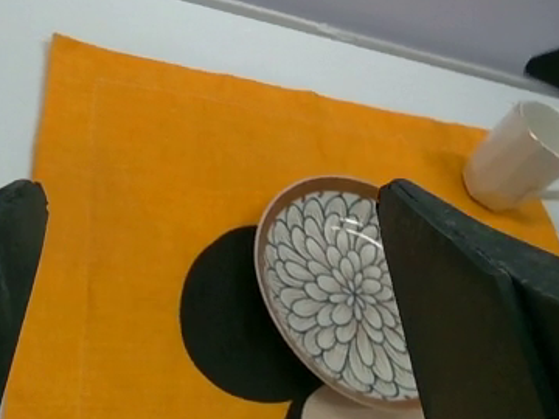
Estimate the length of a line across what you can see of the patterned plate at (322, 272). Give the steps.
Real size ≈ 18.1 cm
Edge pixels: (306, 181), (350, 397)
Size in pixels = √((350 - 306)² + (397 - 181)²) = 220 px
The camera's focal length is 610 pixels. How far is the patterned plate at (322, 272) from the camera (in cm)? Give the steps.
Depth = focal length · real size / size in pixels = 610 · 18.1 / 220 = 50.2 cm
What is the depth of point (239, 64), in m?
0.666
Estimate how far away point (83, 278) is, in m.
0.443
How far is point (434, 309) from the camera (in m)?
0.112
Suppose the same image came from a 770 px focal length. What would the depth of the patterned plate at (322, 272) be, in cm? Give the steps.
Depth = focal length · real size / size in pixels = 770 · 18.1 / 220 = 63.4 cm
